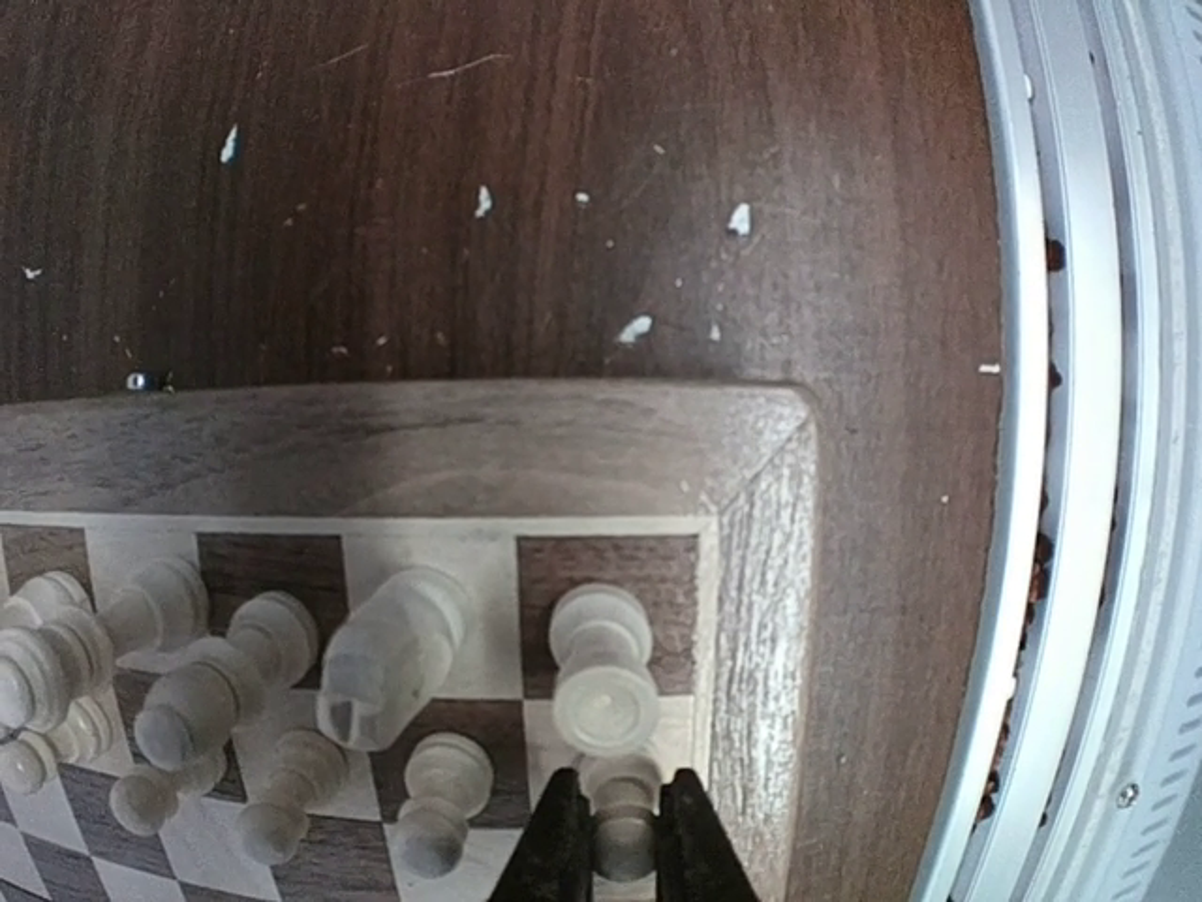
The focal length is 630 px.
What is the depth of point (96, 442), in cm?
9.5
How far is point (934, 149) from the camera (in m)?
0.125
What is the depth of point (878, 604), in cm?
13.6
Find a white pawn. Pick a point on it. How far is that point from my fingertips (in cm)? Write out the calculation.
Where the fingertips would meet: at (625, 797), depth ≈ 9.3 cm
White pawn: at (607, 696), depth ≈ 7.5 cm
Forward = object depth - fingertip depth = 7.5 - 9.3 = -1.8 cm
Right of the fingertips ≈ -0.2 cm
Down from the fingertips ≈ -2.5 cm
Distance = √(forward² + right² + down²) = √((-1.8)² + (-0.2)² + (-2.5)²) = 3.1 cm
